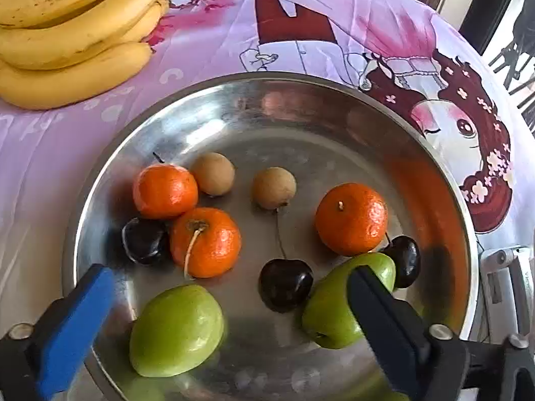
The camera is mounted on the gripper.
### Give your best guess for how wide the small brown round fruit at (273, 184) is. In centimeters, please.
I'd estimate 3 centimeters.

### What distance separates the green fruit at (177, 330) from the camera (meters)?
About 0.13 meters from the camera.

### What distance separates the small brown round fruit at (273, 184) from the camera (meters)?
That's 0.18 meters.

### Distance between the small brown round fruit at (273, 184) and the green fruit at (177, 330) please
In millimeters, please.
Estimated: 95 millimeters.

